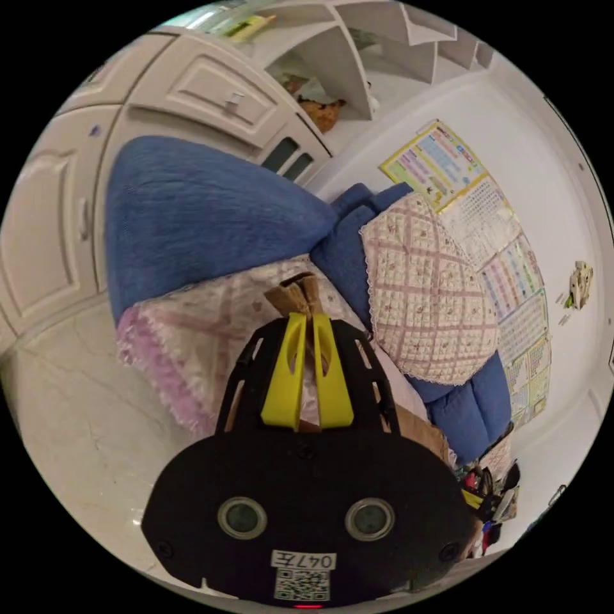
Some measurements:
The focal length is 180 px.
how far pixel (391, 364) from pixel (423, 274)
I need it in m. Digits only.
0.651

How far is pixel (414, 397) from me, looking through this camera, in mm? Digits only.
1167

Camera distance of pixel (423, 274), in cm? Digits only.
102.8

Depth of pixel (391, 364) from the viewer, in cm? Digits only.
116.3

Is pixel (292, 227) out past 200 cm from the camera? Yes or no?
no

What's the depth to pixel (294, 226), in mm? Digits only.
676

